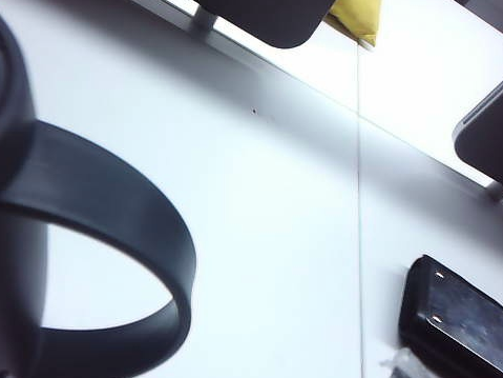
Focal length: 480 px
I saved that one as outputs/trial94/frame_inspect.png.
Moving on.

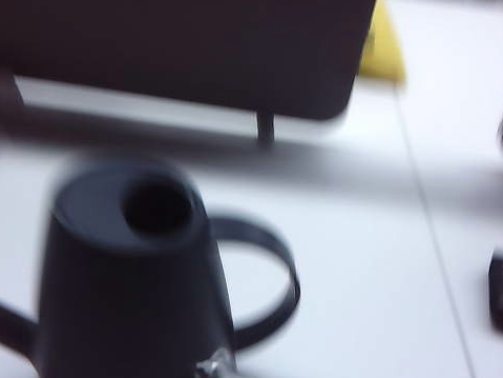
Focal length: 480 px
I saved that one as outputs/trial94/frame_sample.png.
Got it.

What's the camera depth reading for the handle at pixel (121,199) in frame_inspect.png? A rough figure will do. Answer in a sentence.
Its depth is about 128 millimeters.
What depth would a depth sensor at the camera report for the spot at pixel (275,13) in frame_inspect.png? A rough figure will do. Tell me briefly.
Close to 474 millimeters.
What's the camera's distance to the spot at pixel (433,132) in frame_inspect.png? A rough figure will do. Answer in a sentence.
That's 624 millimeters.
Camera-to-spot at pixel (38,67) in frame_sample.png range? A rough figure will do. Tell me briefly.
Close to 609 millimeters.
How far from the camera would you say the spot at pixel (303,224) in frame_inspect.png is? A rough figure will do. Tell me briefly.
Estimated at 387 millimeters.
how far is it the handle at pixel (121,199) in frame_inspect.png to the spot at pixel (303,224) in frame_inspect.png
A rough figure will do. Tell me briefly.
Close to 271 millimeters.
